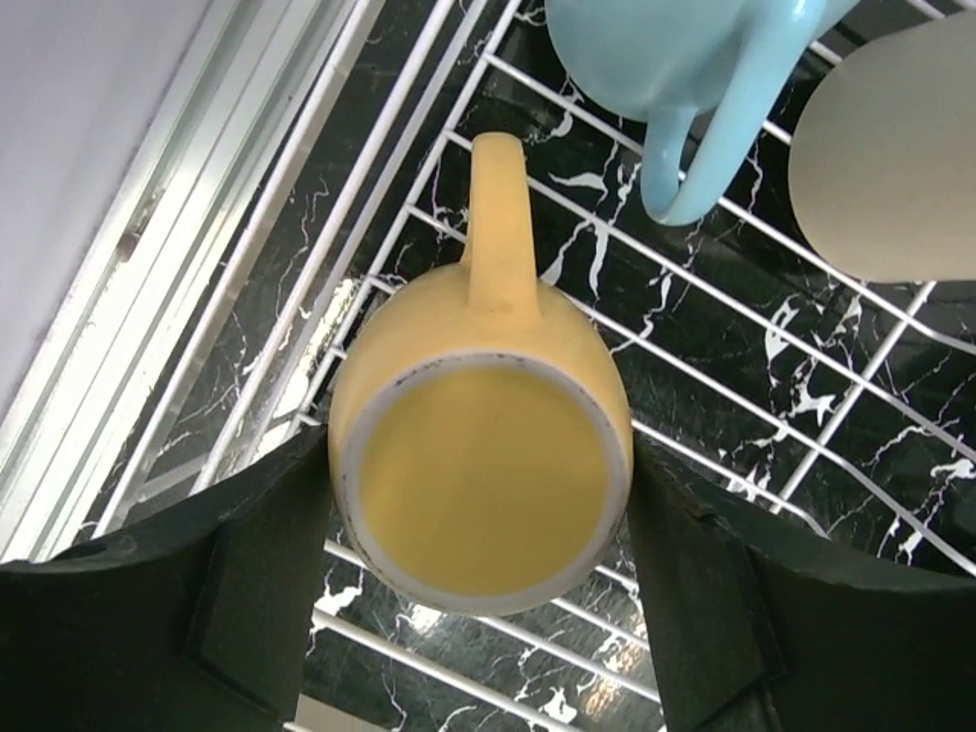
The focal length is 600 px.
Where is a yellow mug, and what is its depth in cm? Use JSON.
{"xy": [482, 449], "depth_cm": 11.3}
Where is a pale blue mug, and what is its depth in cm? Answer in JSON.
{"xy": [662, 61], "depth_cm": 15.7}
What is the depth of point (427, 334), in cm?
11.2
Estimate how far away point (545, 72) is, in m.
0.228
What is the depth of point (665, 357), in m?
0.254
